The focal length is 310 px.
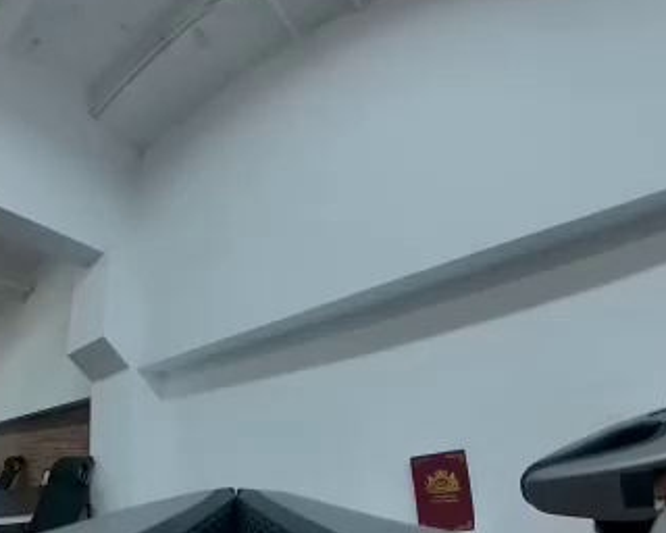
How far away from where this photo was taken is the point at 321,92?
1535 mm

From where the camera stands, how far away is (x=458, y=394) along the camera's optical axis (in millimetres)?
939

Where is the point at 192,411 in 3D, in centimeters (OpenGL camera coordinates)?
(-61.7, -65.1, -122.1)

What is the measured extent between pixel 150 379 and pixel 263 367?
0.628 metres

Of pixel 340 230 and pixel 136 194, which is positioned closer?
pixel 340 230

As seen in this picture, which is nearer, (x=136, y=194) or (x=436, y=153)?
(x=436, y=153)

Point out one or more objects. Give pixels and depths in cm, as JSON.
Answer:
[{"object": "book", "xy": [444, 490], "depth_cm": 80.4}]

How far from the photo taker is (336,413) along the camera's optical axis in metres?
1.031

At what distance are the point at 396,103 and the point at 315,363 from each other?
3.606 feet

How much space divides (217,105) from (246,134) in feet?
1.714

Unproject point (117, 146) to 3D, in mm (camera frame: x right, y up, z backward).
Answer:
(-1445, 936, -1895)

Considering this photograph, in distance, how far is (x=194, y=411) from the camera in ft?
3.988

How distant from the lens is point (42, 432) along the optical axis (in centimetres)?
160.8

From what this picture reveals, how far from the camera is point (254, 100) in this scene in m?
1.740

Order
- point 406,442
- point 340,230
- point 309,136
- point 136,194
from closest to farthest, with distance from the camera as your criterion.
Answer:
point 406,442
point 340,230
point 309,136
point 136,194

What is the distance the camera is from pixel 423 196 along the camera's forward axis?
1.103m

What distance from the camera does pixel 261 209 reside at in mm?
1349

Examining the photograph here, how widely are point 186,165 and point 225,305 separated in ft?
3.417
